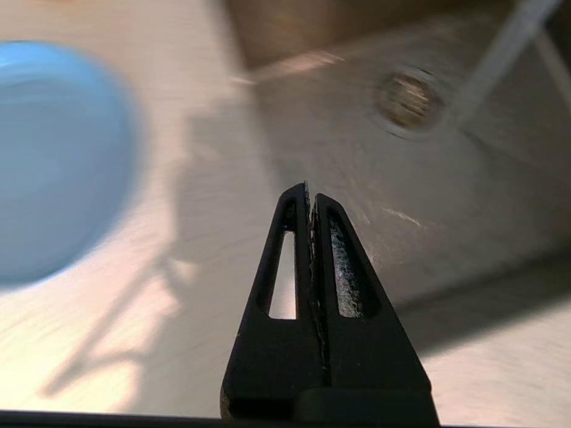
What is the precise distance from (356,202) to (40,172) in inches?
15.03

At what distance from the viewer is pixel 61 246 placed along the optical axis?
0.965ft

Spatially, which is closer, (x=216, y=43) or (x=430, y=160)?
(x=216, y=43)

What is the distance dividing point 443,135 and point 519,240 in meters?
0.178

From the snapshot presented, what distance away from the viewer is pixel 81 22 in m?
0.345

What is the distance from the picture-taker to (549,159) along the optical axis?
584 mm

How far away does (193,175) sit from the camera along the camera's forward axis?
12.69 inches

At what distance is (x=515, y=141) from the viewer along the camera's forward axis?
587mm

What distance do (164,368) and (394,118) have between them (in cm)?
45.7

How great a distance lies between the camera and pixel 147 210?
31.2cm

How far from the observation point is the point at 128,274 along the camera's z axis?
300mm

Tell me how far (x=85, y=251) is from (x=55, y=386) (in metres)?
0.100

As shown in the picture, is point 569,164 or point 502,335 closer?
point 502,335

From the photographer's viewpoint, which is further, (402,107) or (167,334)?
(402,107)

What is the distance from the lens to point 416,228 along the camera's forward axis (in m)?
0.554

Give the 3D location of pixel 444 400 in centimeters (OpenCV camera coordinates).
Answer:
(11.8, 13.8, 29.7)

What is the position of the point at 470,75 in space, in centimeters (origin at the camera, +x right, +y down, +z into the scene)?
(27.3, -20.6, 60.1)

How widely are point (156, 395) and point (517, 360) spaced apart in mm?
273

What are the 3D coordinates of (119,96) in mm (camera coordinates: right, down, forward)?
(-133, -94, 314)

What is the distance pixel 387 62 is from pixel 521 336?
1.396 feet

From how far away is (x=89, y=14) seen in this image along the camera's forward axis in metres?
0.348
